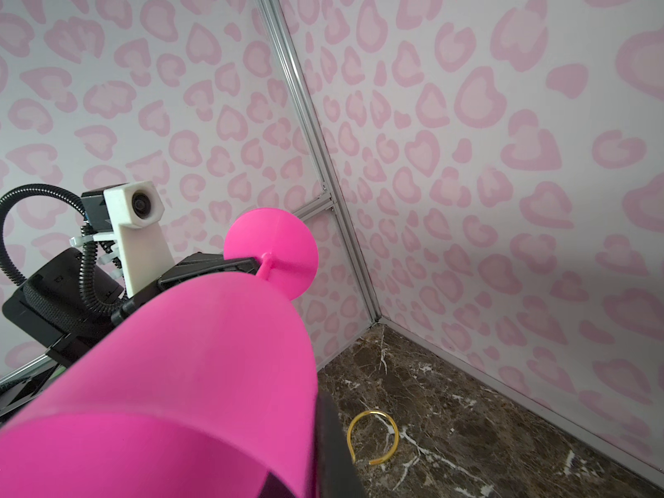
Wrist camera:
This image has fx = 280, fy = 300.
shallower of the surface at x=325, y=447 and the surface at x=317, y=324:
The surface at x=325, y=447.
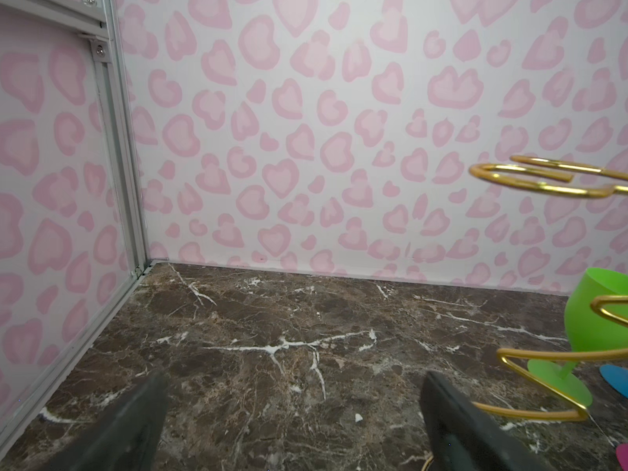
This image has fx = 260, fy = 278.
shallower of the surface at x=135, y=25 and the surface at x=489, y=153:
The surface at x=135, y=25.
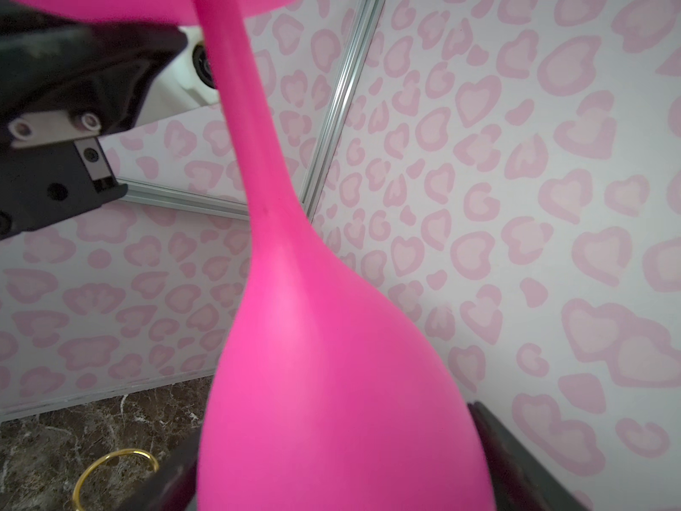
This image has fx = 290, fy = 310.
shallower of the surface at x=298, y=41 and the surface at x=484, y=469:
The surface at x=484, y=469.
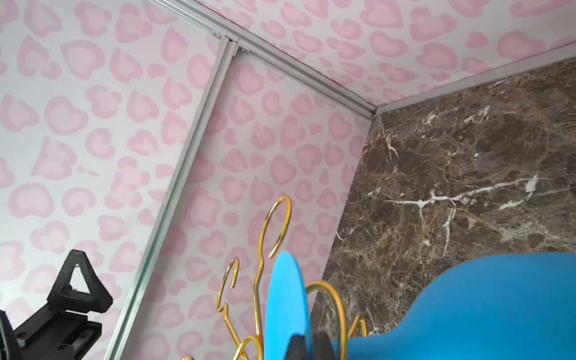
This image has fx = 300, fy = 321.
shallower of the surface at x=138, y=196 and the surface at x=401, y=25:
The surface at x=401, y=25.
